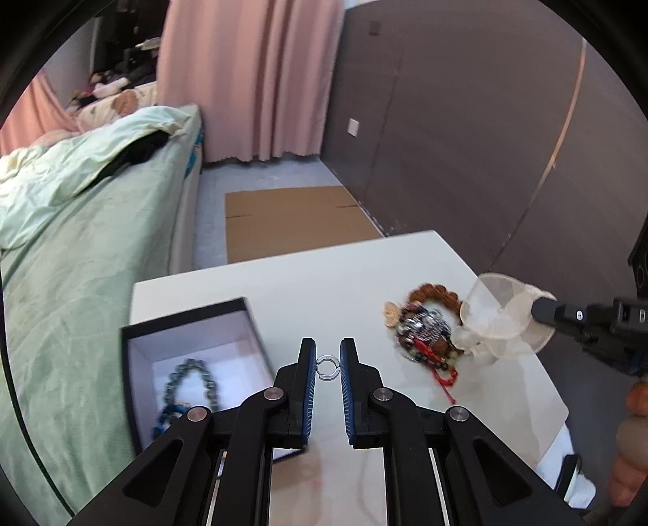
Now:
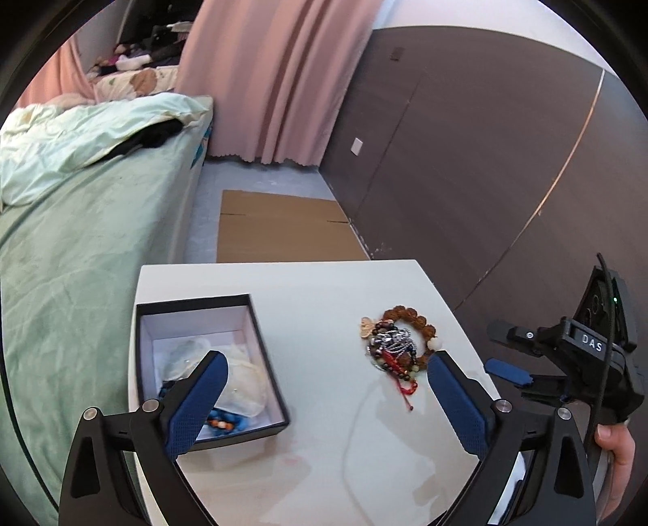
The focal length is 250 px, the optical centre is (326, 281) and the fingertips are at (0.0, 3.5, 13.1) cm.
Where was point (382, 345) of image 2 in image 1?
[413, 332]
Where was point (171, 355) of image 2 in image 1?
[170, 378]
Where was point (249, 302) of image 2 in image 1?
[245, 306]
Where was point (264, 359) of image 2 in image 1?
[269, 370]
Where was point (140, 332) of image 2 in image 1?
[129, 359]
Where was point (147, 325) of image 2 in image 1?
[140, 348]
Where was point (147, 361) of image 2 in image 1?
[143, 389]
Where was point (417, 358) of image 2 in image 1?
[453, 342]
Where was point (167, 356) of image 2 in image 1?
[167, 379]
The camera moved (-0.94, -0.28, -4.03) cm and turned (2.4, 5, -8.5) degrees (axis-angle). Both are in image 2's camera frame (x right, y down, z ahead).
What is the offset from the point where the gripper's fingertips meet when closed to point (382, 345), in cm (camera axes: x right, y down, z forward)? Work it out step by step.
Match in image 1: (413, 332)
Lens distortion: small
With the camera's turn undone = (413, 332) rotated by (-2.4, -5, 8.5) degrees = (381, 352)
Disparity in y = 352 - 345 = 7 px, too small to triangulate
Depth by eye: about 26.5 cm
Right of the camera: about 6.3 cm
Down from the camera: about 7.1 cm
Offset = (right, down, depth) - fingertips = (6.3, 7.1, 26.5) - (0.0, 3.5, 13.1) = (6.3, 3.6, 13.4) cm
Between the fingers? no
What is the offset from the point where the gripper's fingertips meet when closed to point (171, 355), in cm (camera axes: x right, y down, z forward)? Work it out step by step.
Match in image 1: (170, 378)
Lens distortion: too large to triangulate
Depth by eye: about 18.6 cm
Right of the camera: about -13.9 cm
Down from the camera: about 6.7 cm
Offset = (right, down, depth) - fingertips = (-13.9, 6.7, 18.6) - (0.0, 3.5, 13.1) = (-13.9, 3.2, 5.5) cm
Between the fingers? no
